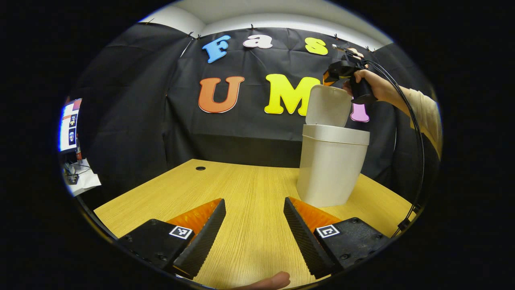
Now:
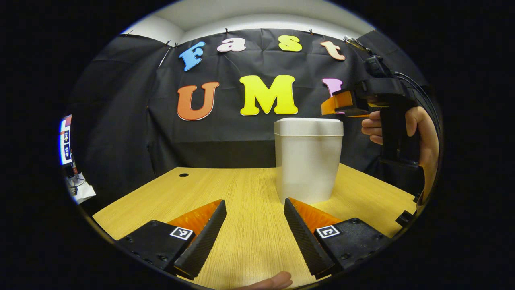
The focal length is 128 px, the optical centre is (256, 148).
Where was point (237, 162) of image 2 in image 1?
[256, 159]
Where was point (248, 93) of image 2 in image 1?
[274, 91]
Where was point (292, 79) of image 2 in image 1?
[318, 82]
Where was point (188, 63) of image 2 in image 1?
[212, 55]
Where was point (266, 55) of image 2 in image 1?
[292, 55]
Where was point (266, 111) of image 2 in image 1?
[290, 111]
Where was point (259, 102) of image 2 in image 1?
[284, 101]
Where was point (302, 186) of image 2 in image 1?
[325, 189]
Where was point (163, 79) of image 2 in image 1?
[185, 69]
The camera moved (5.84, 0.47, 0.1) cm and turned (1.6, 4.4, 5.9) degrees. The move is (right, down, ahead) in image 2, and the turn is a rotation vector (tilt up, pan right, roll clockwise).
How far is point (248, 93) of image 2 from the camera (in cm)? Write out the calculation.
Same point in image 1: (274, 91)
Lens distortion: too large to triangulate
Depth ≈ 70.1 cm
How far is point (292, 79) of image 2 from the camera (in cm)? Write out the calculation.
Same point in image 1: (318, 82)
Lens distortion: too large to triangulate
Depth ≈ 68.8 cm
